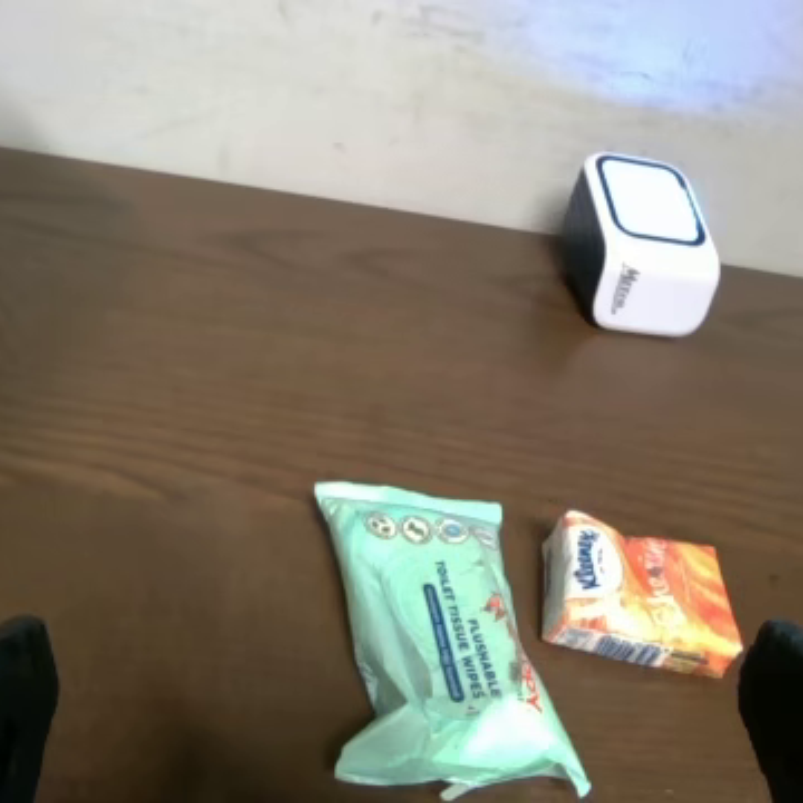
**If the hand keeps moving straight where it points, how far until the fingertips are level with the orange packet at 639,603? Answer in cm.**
15.2

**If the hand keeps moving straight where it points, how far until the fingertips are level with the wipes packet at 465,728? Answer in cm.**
9.2

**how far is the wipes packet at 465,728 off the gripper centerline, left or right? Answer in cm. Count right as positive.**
+2.4

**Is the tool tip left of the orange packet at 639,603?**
Yes.

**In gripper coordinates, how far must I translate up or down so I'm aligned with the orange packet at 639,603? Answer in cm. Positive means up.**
-12.5

